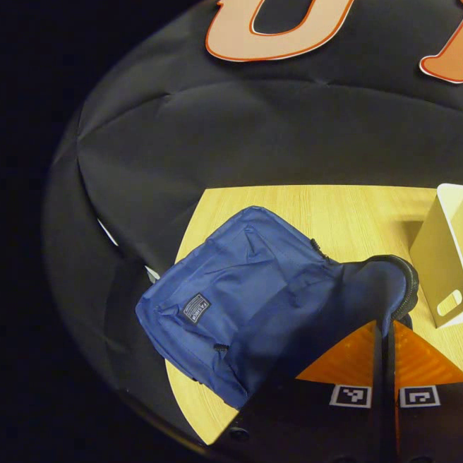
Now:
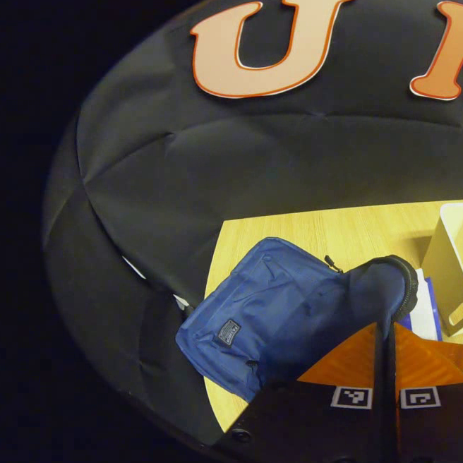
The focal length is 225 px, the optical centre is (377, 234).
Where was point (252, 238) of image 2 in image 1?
[233, 207]
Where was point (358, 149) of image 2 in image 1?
[357, 122]
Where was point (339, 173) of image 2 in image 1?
[333, 147]
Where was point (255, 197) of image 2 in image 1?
[241, 166]
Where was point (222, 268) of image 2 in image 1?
[197, 236]
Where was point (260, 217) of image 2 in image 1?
[244, 187]
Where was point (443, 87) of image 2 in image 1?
[453, 70]
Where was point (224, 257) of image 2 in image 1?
[201, 225]
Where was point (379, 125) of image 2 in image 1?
[382, 100]
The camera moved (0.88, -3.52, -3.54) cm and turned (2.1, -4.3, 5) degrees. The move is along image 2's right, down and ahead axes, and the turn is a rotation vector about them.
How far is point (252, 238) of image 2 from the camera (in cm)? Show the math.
Match in image 1: (233, 207)
Lens distortion: too large to triangulate
Depth ≈ 55.9 cm
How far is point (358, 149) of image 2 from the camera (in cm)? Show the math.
Match in image 1: (357, 122)
Lens distortion: too large to triangulate
Depth ≈ 49.5 cm
